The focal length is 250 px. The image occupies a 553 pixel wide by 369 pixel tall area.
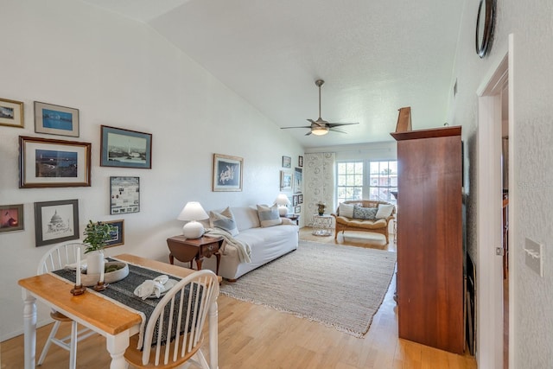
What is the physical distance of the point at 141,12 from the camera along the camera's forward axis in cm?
286

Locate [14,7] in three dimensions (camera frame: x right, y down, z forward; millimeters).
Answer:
(-2242, -1514, 2119)

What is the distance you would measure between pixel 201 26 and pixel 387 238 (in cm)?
526

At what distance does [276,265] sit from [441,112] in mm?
4136

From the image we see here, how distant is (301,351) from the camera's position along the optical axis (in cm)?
201

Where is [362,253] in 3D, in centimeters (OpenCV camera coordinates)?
(162, 130, 466)

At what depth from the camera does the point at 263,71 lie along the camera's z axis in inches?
154

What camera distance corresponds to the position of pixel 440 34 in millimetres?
2826

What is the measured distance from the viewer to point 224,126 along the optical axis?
443 centimetres

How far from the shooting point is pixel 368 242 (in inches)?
221

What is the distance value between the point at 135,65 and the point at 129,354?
3094mm

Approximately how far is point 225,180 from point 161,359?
3367mm

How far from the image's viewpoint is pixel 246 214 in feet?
15.2

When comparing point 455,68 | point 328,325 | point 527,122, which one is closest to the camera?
point 527,122

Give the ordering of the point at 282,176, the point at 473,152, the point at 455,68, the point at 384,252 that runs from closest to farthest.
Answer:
1. the point at 473,152
2. the point at 455,68
3. the point at 384,252
4. the point at 282,176

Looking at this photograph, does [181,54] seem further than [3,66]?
Yes

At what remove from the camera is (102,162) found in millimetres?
2760

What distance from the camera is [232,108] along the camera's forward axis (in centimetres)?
459

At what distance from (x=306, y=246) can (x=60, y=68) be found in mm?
4568

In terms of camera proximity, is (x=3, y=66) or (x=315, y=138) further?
(x=315, y=138)

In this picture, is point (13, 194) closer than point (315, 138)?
Yes

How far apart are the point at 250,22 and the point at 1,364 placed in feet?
12.7

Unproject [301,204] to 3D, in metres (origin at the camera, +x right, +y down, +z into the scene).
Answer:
(0.76, 0.60, 7.44)
